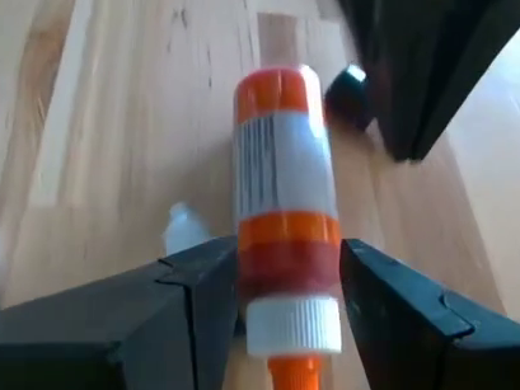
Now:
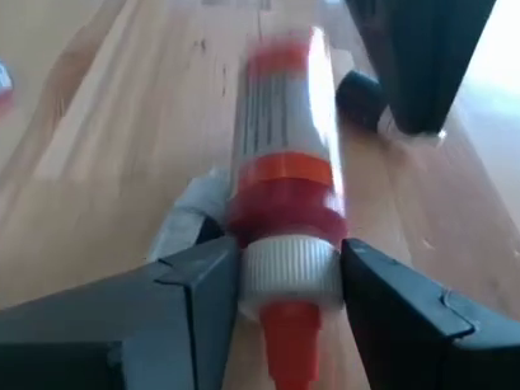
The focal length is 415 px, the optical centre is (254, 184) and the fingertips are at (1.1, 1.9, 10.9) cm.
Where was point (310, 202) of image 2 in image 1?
[307, 264]
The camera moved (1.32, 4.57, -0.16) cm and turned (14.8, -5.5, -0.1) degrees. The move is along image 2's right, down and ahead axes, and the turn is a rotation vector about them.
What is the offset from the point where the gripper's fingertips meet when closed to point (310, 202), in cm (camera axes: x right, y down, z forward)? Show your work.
Match in image 1: (307, 264)
Lens distortion: small
With the camera's turn undone = (307, 264) rotated by (-14.8, 5.5, 0.1) degrees = (355, 387)
Shift in y = 387 - 202 = 185 px
Pixels from centre = 387 - 184 = 203 px
Depth = (focal length * move down - pixels from centre * move ahead) / shift = (415 * 4.57 - 203 * (-0.16)) / 185 = (1896.55 - (-32.48)) / 185 = 1929.03 / 185 = 10.4 cm
Right of the camera = (x - centre x) * depth / focal length = (310 - 254) * 10.4 / 415 = 1.4 cm
Down from the camera = (y - centre y) * depth / focal length = (202 - 184) * 10.4 / 415 = 0.5 cm
From the fingertips = (right, down, depth) - fingertips = (1.4, 0.5, 10.4) - (1.1, 1.9, 10.9) = (0.3, -1.4, -0.5) cm
Would the fingertips close on that exact spot? maybe
